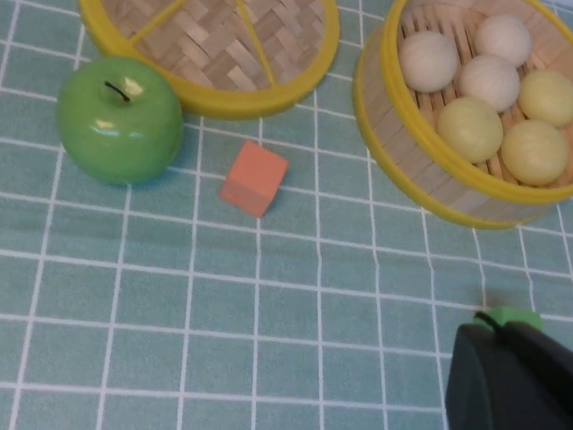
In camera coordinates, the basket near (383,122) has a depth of 47 centimeters.
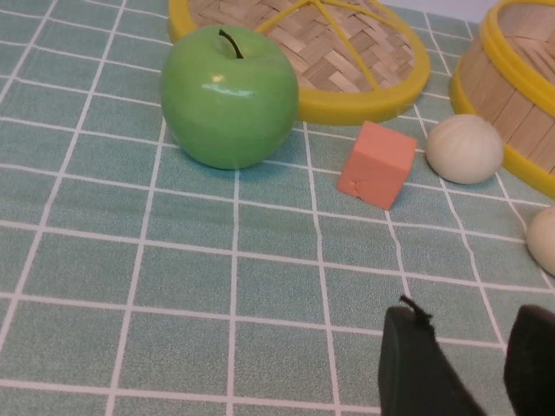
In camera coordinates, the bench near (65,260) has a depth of 25 centimeters.
